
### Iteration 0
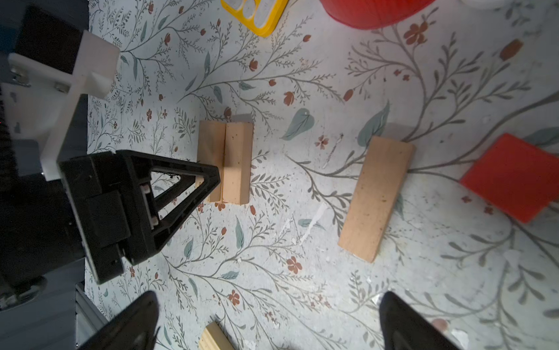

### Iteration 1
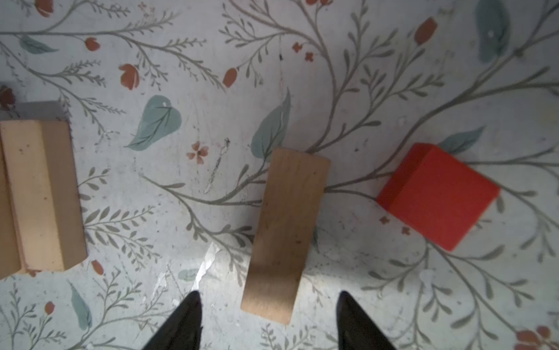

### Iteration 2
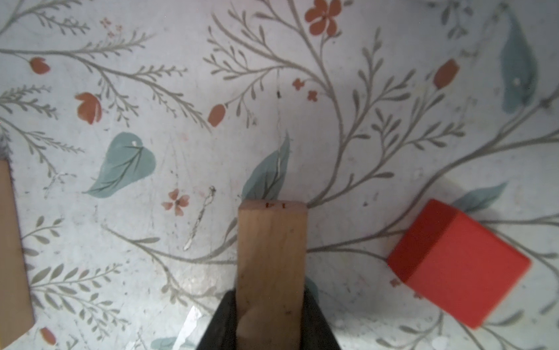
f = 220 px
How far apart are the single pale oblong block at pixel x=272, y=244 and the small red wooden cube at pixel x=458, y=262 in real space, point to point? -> 6.3 centimeters.
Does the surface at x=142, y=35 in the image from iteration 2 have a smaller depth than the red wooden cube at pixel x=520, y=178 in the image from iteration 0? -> Yes.
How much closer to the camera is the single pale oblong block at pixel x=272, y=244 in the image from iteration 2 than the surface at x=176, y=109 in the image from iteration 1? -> 3.2 centimeters.
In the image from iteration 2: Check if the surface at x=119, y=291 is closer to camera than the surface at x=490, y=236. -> No.
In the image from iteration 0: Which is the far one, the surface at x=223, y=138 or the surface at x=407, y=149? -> The surface at x=223, y=138.
